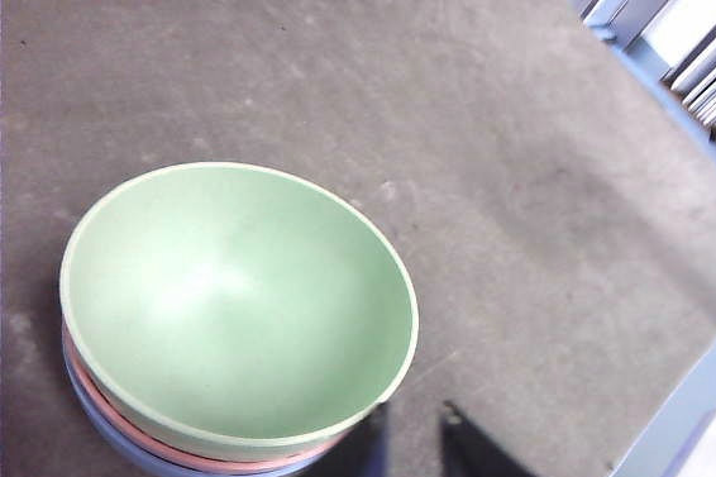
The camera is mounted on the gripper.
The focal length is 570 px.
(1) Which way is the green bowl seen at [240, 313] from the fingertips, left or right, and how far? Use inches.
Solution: 4.2 in to the left
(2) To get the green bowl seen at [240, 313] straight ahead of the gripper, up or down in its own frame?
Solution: down
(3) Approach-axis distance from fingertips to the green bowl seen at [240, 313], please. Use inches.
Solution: around 8.4 in
